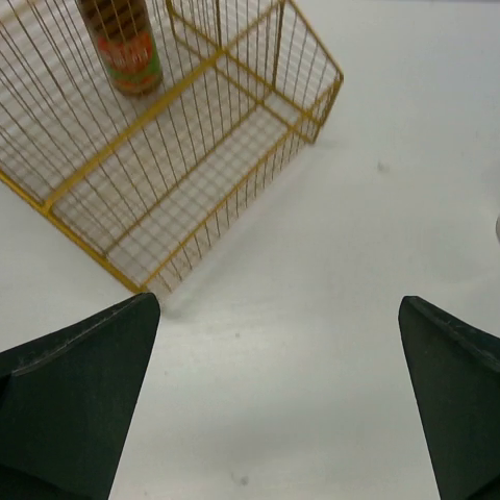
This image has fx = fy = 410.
To center on the bottle near (118, 23), the arm must translate left.
In the pointing direction, the distance still to close between the jaws and the bottle near (118, 23) is 270 mm.
